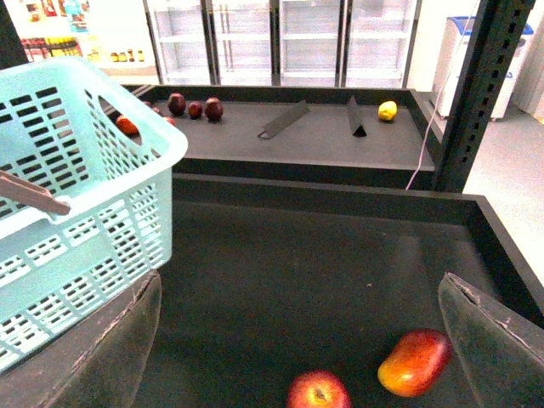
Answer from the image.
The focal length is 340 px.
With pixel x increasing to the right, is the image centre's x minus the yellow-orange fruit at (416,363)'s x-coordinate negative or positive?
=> negative
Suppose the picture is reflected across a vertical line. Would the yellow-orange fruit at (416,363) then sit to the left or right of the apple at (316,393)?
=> left
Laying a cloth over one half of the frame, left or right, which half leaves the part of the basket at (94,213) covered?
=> left
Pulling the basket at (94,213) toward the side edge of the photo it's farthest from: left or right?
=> right
